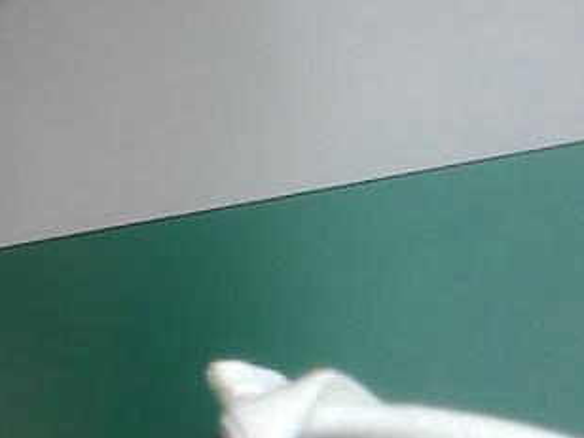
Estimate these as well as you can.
As seen in the photo, which lies farther from the camera: pixel (133, 408) or pixel (4, 73)?
=> Pixel (4, 73)
From pixel (4, 73), how far is pixel (198, 425)? (Unit: cm) A rough figure will do.
=> 169 centimetres
Of pixel (91, 209) and pixel (84, 437), which lies nearer to the camera?
=> Pixel (84, 437)
What's the z-distance of pixel (198, 425) from the camera? (Unit: cm) A rough figure will do.
=> 57 centimetres
